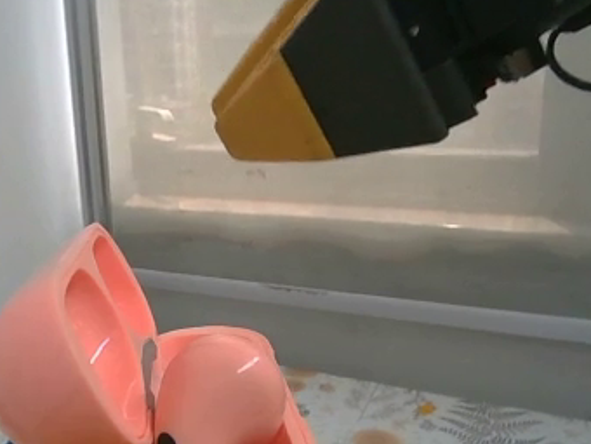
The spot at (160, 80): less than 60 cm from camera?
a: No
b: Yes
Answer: a
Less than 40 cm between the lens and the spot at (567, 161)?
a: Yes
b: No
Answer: b
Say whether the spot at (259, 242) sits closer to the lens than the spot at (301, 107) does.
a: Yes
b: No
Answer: b
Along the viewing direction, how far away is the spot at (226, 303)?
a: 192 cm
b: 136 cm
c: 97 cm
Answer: c
